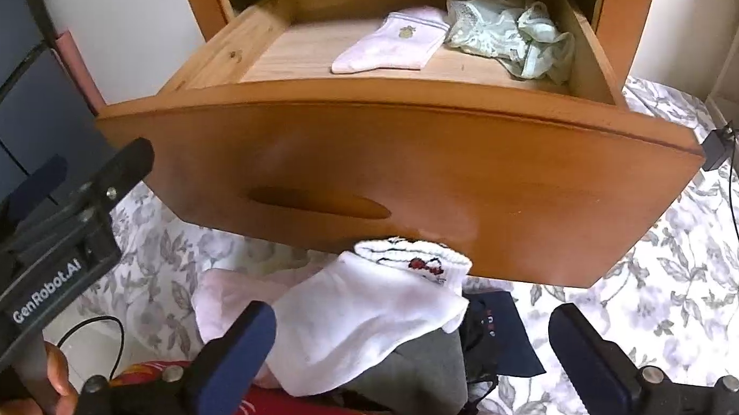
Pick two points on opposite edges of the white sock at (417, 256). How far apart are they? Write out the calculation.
Physical size ≈ 6.1 cm
Edges: (374, 240), (466, 275)
Size in the image = √((466 - 374)² + (275 - 240)²) = 98 px
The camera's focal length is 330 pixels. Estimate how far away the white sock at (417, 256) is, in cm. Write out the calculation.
Depth = focal length × physical size / size in the image = 330 × 6.1 / 98 = 20.5 cm
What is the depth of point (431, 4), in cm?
34.8
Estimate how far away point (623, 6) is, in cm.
19.9
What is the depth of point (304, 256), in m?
0.389
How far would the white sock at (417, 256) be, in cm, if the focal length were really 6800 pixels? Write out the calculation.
Depth = focal length × physical size / size in the image = 6800 × 6.1 / 98 = 423.3 cm
